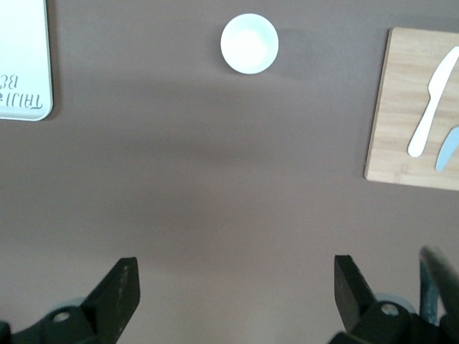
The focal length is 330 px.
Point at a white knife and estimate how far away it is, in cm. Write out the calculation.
Location: (438, 83)
Edges: (411, 156), (451, 49)
Size in the image = √((451 − 411)² + (156 − 49)²) = 114 px
Physical size ≈ 16.8 cm
Depth = focal length × physical size ÷ size in the image = 330 × 16.8 ÷ 114 = 48.6 cm
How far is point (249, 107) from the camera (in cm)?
53.0
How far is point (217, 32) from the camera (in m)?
0.509
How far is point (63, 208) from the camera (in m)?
0.585
